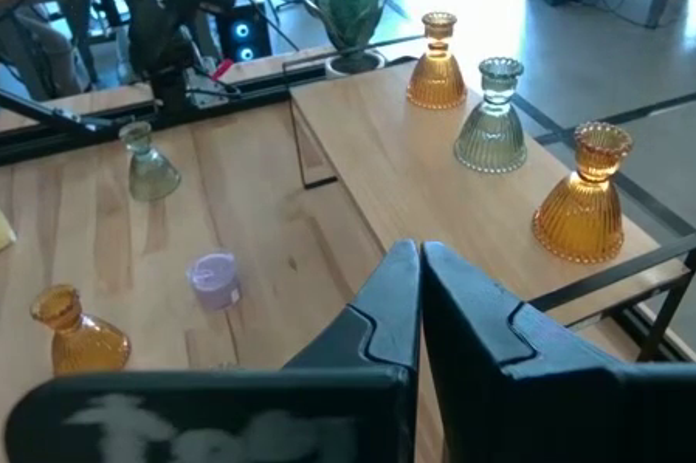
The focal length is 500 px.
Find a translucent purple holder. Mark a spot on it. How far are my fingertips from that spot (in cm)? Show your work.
Where the fingertips would meet: at (426, 271), depth ≈ 10.9 cm
Translucent purple holder: at (213, 273), depth ≈ 51.7 cm
Forward = object depth - fingertip depth = 51.7 - 10.9 = 40.8 cm
Right of the fingertips ≈ -18.1 cm
Down from the fingertips ≈ 7.2 cm
Straight-line distance = √(forward² + right² + down²) = √(40.8² + (-18.1)² + 7.2²) = 45.2 cm
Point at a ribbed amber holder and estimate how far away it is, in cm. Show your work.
Position in the image: (577, 226)
Opposite edges: (575, 260), (588, 123)
Size in the image = √((588 - 575)² + (260 - 123)²) = 138 px
Real size ≈ 10.0 cm
Depth = focal length · real size / size in the image = 500 · 10.0 / 138 = 36.2 cm
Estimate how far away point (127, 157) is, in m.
0.730
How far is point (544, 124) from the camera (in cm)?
232.2
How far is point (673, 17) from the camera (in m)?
3.231
